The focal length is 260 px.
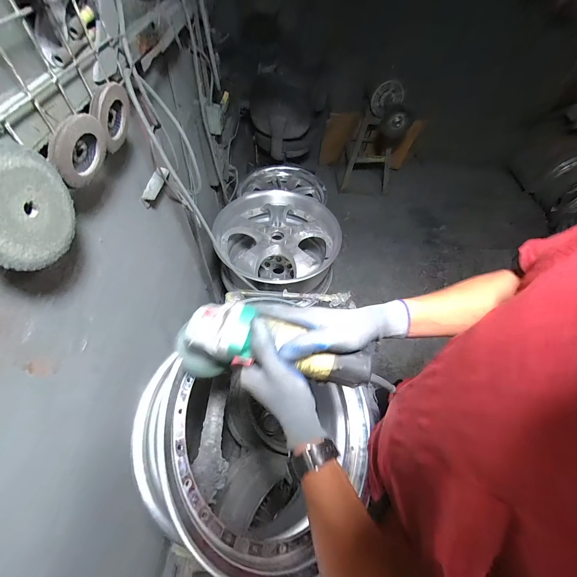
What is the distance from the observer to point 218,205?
1.409 metres

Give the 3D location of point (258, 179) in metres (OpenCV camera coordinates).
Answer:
(-0.165, -0.594, 1.421)

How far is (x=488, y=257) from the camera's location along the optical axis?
180.0cm

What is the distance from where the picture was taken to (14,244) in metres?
0.283

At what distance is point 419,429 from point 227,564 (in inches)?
11.41

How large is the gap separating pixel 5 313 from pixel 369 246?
5.717 ft

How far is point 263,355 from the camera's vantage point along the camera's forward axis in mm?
326

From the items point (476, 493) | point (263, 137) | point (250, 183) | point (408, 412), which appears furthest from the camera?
point (263, 137)

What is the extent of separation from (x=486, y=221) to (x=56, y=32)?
2220mm

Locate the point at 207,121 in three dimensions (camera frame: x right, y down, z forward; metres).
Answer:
(-0.320, -0.661, 1.027)

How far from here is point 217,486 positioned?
20.30 inches

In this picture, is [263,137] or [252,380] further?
[263,137]

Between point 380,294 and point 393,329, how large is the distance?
1371mm

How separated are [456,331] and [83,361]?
0.627 metres

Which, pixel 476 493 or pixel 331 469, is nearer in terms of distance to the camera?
pixel 476 493

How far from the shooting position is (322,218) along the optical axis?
3.500 feet

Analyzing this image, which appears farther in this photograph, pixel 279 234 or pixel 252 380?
pixel 279 234

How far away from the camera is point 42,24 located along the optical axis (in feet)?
1.051

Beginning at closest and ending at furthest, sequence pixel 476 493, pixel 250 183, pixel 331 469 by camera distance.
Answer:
pixel 476 493
pixel 331 469
pixel 250 183

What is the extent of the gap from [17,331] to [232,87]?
5.088 feet

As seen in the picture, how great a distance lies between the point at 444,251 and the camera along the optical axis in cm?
176.8

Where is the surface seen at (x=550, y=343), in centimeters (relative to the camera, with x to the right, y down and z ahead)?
(18.5, 3.9, 18.4)

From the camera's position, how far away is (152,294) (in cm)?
71.7
